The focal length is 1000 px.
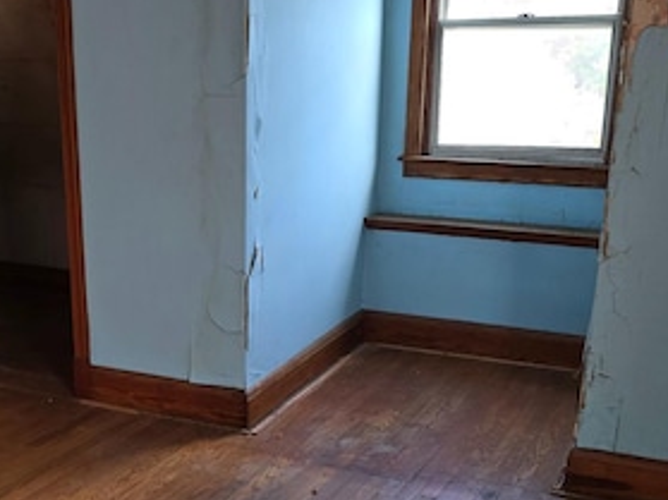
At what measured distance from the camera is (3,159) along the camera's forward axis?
233 inches

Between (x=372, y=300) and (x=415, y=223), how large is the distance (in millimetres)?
440

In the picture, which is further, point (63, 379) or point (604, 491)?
point (63, 379)

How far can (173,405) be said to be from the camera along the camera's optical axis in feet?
13.0

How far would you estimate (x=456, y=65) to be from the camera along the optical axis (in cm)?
488

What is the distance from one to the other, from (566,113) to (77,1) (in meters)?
2.22

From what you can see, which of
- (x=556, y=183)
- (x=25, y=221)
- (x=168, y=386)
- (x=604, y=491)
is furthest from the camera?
(x=25, y=221)

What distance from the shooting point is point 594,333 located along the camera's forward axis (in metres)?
3.34

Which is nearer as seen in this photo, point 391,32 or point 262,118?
point 262,118

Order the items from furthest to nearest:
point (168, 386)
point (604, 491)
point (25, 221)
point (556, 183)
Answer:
point (25, 221)
point (556, 183)
point (168, 386)
point (604, 491)

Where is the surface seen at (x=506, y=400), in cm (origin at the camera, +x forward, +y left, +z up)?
(431, -72, -64)

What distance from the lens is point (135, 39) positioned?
12.3 feet

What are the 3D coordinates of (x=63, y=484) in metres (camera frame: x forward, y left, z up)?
(3.29, 0.93, -0.80)

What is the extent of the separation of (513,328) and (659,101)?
6.07 ft

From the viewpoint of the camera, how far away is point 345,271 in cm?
478

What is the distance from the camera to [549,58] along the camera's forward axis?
15.5 feet

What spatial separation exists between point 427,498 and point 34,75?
3.35m

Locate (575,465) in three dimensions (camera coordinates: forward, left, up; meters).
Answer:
(3.38, -0.80, -0.72)

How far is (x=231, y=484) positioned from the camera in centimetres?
336

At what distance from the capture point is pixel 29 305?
18.2ft

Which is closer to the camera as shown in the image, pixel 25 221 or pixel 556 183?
pixel 556 183

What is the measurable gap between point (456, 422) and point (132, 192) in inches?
61.8

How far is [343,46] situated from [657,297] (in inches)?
72.2
